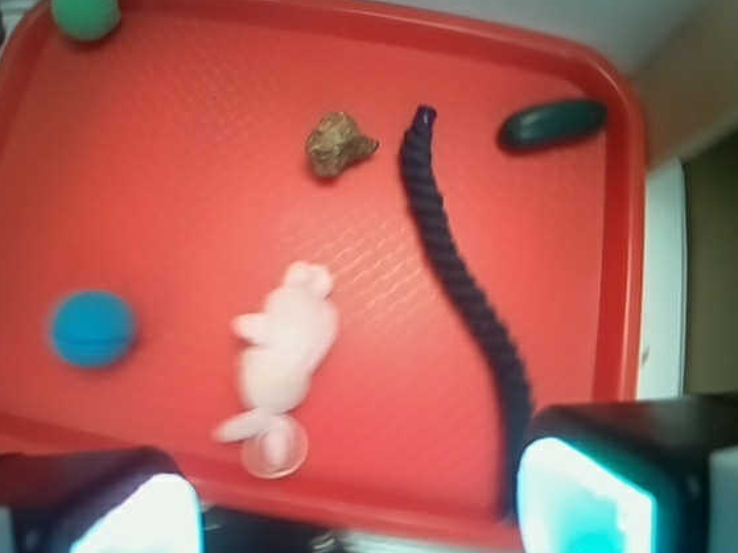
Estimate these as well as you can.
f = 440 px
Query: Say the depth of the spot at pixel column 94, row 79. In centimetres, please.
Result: Around 26.5 centimetres
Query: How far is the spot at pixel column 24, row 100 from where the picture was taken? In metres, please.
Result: Around 0.260 metres
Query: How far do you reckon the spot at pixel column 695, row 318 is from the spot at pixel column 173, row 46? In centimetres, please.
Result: Around 36.9 centimetres
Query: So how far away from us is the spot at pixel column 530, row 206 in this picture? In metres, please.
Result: Around 0.269 metres
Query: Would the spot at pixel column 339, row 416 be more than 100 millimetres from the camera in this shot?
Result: Yep
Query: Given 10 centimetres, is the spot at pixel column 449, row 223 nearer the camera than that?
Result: Nope
